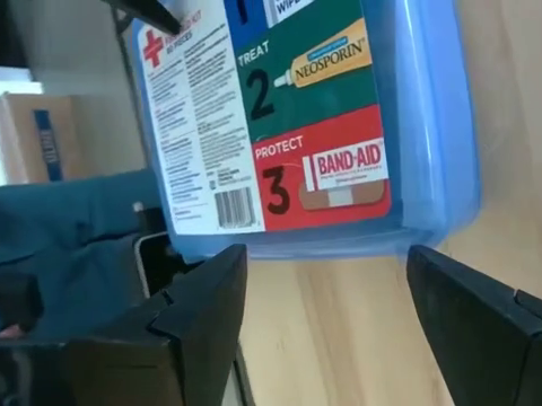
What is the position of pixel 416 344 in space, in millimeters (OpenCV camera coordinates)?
(68, 67, 168)

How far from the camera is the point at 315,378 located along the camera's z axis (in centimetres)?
22.8

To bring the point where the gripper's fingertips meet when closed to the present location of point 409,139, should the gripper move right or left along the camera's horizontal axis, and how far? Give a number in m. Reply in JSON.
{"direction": "right", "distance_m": 0.024}

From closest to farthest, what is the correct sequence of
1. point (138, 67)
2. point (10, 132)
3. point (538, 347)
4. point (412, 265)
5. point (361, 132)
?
point (538, 347) → point (412, 265) → point (361, 132) → point (138, 67) → point (10, 132)

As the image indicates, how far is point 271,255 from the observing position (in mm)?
174

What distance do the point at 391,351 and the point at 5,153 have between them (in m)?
2.601

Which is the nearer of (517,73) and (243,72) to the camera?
(517,73)

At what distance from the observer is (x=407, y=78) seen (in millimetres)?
110

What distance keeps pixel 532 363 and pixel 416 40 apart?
0.298 ft

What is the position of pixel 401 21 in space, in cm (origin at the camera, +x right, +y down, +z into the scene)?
(3.9, -5.4, 10.7)

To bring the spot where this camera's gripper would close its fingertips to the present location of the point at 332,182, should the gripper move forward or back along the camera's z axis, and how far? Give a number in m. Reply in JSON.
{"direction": "forward", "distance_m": 0.030}

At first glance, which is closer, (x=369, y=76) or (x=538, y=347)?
(x=538, y=347)

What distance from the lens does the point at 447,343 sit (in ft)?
0.266

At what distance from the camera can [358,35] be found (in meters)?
0.118

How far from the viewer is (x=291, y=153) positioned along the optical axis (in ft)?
0.494

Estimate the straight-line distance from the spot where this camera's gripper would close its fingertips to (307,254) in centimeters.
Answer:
5.0

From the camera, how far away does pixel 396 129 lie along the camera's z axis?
115mm

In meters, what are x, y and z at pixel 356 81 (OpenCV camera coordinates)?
(0.029, -0.041, 0.122)

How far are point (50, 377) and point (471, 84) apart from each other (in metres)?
0.140

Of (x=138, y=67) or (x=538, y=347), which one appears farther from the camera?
(x=138, y=67)

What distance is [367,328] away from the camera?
187 mm

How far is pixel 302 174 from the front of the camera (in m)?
0.149

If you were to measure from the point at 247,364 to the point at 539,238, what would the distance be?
0.738 feet

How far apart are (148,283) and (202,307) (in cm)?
19.3

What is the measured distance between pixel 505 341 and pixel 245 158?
5.16 inches

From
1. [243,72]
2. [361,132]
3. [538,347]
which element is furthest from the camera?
[243,72]

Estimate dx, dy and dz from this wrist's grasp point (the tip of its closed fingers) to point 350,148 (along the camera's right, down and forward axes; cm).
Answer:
(0.9, -3.8, 2.1)
